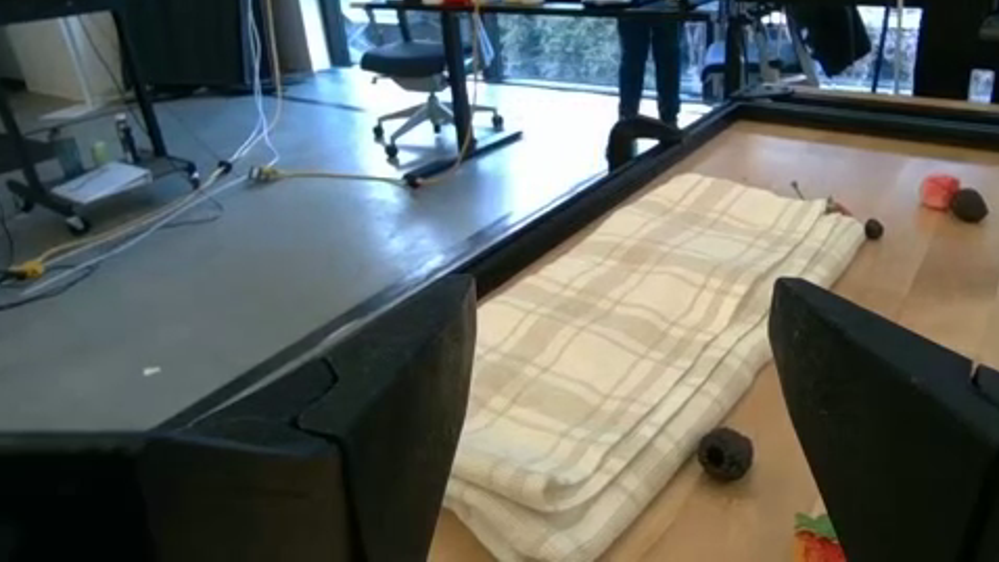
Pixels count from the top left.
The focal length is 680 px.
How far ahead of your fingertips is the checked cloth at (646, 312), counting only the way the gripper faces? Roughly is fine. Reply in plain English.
Close to 229 millimeters.
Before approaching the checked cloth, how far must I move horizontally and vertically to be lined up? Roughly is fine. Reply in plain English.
Jog 33 millimeters to the right and 132 millimeters down.
